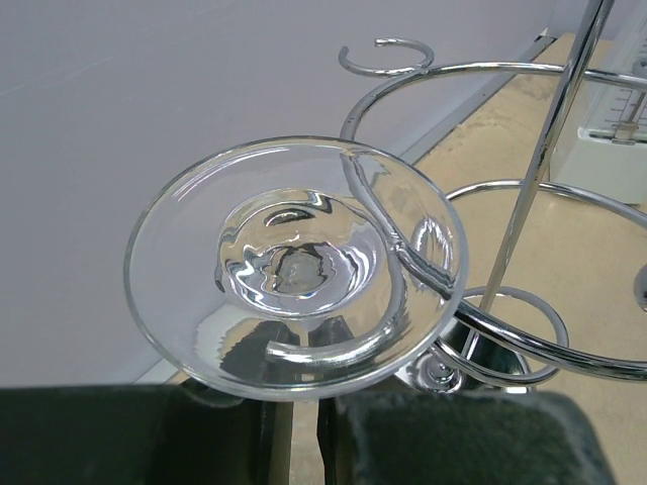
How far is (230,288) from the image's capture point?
0.289 ft

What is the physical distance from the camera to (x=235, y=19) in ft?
0.911

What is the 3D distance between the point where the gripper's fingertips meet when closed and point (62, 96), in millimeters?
195

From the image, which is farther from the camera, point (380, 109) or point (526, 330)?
point (380, 109)

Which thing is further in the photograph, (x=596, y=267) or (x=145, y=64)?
(x=596, y=267)

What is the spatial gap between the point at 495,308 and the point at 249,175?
317mm

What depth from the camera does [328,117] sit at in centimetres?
40.1

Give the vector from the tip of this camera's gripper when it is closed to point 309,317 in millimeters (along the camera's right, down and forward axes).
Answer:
(4, -9, -65)

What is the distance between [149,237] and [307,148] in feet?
0.152

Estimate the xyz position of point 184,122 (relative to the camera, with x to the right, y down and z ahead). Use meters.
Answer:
(-0.106, -0.090, 0.286)

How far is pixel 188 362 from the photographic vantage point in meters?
0.072

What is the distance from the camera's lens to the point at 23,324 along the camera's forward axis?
264 millimetres

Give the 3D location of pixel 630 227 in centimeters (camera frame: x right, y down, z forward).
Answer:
(31.5, -1.9, 40.9)

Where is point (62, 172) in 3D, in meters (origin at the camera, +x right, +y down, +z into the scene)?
(-0.164, -0.045, 0.239)

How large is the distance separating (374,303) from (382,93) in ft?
0.362

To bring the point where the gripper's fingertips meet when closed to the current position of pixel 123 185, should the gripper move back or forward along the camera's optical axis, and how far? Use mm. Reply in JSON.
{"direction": "forward", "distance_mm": 125}

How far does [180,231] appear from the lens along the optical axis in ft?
0.301

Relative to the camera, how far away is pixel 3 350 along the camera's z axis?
0.261 meters

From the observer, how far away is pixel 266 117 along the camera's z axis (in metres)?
0.341

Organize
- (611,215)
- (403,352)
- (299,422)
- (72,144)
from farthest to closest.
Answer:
(611,215), (299,422), (72,144), (403,352)

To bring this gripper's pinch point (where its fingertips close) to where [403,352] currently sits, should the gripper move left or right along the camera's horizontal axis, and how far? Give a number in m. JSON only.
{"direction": "right", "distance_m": 0.023}

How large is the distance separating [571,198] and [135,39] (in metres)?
0.448

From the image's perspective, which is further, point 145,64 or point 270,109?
point 270,109

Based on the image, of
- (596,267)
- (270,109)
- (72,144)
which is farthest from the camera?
(596,267)

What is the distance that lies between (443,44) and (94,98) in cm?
42.7

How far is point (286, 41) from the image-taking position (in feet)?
1.049

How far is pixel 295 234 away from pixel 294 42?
0.933 ft
